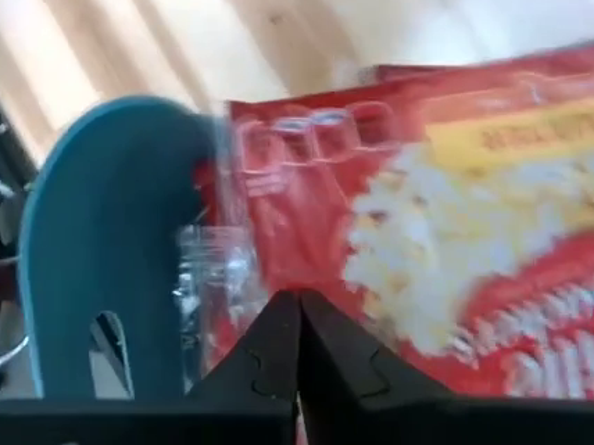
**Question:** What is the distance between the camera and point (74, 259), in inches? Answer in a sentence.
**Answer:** Point (74, 259) has a depth from the camera of 5 inches.

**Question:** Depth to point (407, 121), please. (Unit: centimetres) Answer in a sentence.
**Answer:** Point (407, 121) lies at roughly 13 centimetres from the camera.

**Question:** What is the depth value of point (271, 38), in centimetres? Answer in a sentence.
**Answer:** Seen from the camera, point (271, 38) lies at a depth of 23 centimetres.

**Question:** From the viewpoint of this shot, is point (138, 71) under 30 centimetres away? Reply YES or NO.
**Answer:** YES

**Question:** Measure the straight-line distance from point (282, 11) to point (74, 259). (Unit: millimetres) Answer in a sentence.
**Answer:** Between point (282, 11) and point (74, 259), the distance is 172 millimetres.

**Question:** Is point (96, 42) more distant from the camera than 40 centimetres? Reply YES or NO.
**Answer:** NO

